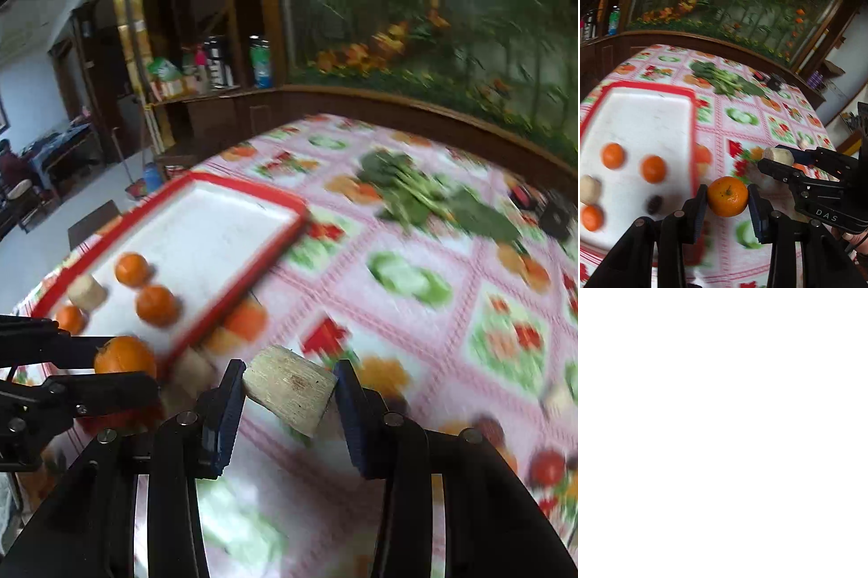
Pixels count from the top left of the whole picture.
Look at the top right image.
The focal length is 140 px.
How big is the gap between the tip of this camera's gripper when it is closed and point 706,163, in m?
0.090

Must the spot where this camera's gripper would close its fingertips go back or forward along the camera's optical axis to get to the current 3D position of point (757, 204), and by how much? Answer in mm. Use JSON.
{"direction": "back", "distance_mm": 42}

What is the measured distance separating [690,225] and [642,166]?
11.0 cm

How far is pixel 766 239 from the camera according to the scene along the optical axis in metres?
0.063

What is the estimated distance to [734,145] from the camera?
10.03 inches

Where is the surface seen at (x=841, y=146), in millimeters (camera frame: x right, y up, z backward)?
(1216, 1, -1018)

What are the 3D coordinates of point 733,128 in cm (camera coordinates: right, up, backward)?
(2.0, 3.3, -28.1)

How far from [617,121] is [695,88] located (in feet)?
0.670

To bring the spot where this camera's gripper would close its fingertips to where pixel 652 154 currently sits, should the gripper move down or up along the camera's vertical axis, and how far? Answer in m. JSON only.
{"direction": "up", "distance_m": 0.029}

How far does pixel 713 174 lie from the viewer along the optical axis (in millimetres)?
205

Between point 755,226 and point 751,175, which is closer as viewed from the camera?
point 755,226

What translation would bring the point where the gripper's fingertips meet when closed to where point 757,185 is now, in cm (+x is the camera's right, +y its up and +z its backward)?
(5.5, -2.7, -9.3)

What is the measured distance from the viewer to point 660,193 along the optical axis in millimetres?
155

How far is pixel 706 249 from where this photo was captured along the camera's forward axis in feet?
0.438

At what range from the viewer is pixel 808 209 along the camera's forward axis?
0.082 metres

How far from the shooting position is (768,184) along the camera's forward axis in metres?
0.230

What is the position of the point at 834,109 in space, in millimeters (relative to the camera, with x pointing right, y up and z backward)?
(1355, 461, -1237)

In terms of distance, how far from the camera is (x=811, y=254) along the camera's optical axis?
39mm

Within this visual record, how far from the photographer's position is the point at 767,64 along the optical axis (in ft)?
3.762

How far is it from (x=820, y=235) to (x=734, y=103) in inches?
12.92

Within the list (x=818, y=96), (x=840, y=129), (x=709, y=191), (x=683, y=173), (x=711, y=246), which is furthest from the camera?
(x=818, y=96)

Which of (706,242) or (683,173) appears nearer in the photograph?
(706,242)

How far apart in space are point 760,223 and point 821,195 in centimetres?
6.3

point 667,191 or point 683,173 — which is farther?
point 683,173

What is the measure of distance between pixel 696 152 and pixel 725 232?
13.1 cm

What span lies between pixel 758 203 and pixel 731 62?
59.5 cm

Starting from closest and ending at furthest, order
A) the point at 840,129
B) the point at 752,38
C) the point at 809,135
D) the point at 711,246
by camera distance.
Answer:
1. the point at 711,246
2. the point at 809,135
3. the point at 752,38
4. the point at 840,129
